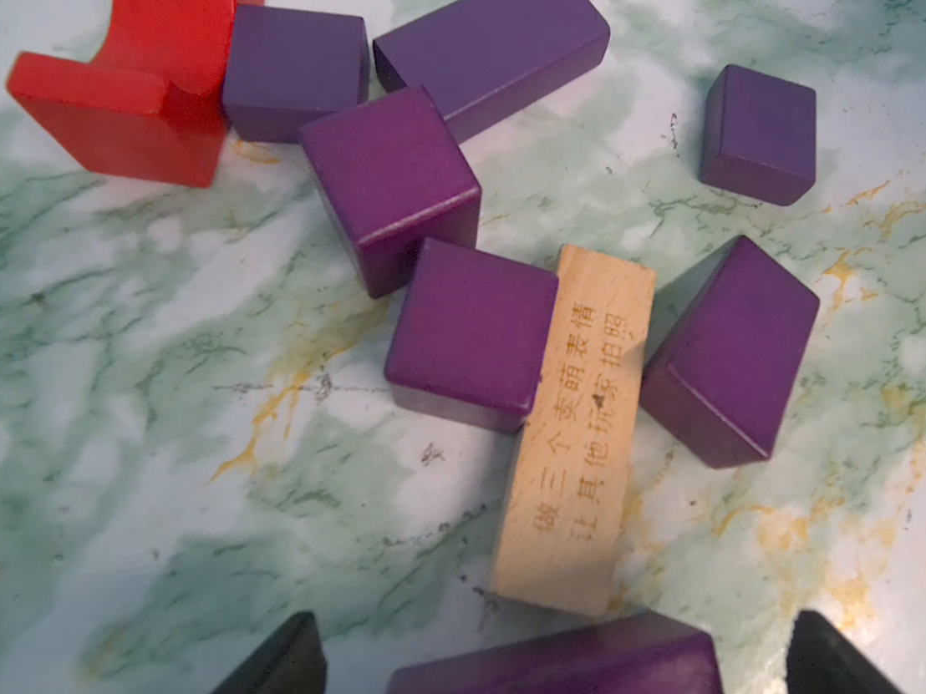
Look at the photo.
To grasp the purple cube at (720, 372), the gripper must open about 3.0 centimetres.
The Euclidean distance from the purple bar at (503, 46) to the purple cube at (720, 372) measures 9.9 centimetres.
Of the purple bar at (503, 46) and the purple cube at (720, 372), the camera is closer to the purple cube.
